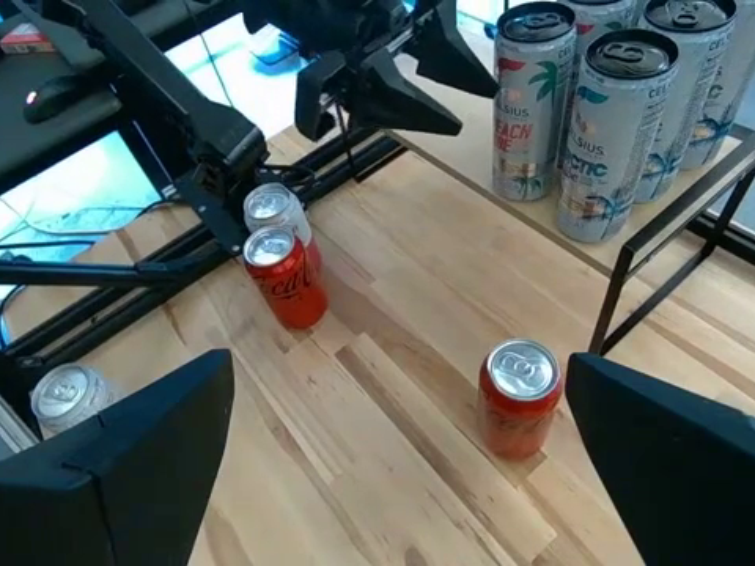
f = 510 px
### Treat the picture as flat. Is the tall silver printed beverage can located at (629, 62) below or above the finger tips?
The tall silver printed beverage can located at (629, 62) appears above the finger tips in the picture.

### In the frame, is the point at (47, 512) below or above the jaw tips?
In the frame, the point at (47, 512) is below the jaw tips.

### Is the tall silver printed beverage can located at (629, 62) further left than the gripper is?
no

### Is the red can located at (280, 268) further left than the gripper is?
yes

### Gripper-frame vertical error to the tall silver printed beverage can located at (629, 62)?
The up/down offset of the tall silver printed beverage can located at (629, 62) from the tool axis, in gripper coordinates, is 7.4 cm up.

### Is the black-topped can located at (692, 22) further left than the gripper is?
no

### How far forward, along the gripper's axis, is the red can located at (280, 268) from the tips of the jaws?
About 39.4 cm.

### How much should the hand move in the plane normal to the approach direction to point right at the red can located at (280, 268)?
In gripper coordinates, pointing the fingers straight at the red can located at (280, 268) calls for a shift of 9.8 cm left and 11.3 cm down.

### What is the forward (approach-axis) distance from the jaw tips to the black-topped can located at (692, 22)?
The black-topped can located at (692, 22) is 27.0 cm ahead.

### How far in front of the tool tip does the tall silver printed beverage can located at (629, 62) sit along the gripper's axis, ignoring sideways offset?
Looks like 24.8 cm.

